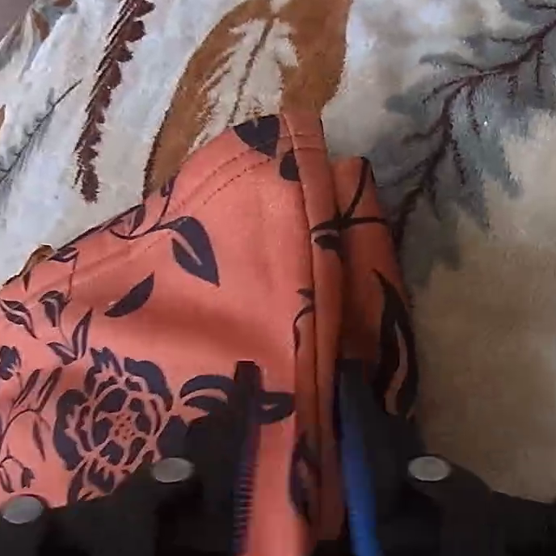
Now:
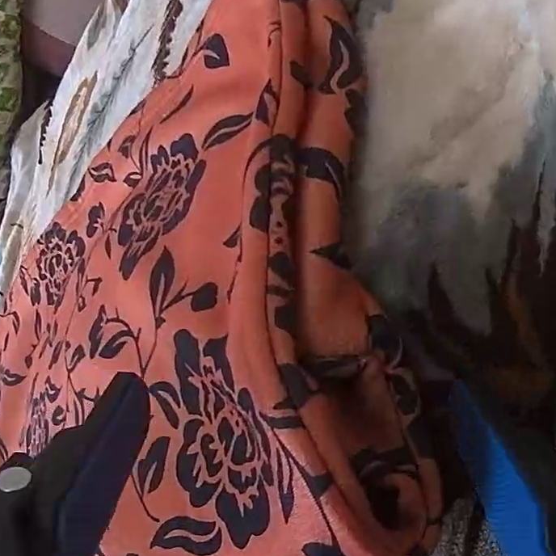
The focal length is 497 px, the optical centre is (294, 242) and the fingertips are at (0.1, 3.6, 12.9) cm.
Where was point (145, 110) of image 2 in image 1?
[77, 263]
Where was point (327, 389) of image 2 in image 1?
out of view
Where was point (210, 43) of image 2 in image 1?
[184, 226]
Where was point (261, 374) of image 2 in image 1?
out of view
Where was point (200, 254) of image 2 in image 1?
out of view
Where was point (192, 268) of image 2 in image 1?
out of view
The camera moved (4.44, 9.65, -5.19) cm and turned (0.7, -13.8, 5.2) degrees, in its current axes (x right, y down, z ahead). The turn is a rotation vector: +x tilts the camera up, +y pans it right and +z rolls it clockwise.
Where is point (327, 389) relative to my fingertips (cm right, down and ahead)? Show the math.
Match in image 1: out of view, so can't triangulate
Estimated depth ≈ 11.3 cm
Right of the camera ≈ 0.8 cm
Down from the camera ≈ 3.5 cm
From the fingertips = (right, down, depth) - fingertips = (0.8, 3.5, 11.3) - (0.1, 3.6, 12.9) = (0.7, -0.1, -1.6) cm
Would the fingertips close on that exact spot? yes
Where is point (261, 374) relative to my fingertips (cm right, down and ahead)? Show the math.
Match in image 1: out of view, so can't triangulate
Estimated depth ≈ 11.3 cm
Right of the camera = (x - centre x) * depth / focal length = (261 - 294) * 11.3 / 497 = -0.8 cm
Down from the camera = (y - centre y) * depth / focal length = (374 - 242) * 11.3 / 497 = 3.0 cm
From the fingertips = (right, down, depth) - fingertips = (-0.8, 3.0, 11.3) - (0.1, 3.6, 12.9) = (-0.9, -0.6, -1.6) cm
Would the fingertips close on that exact spot? yes
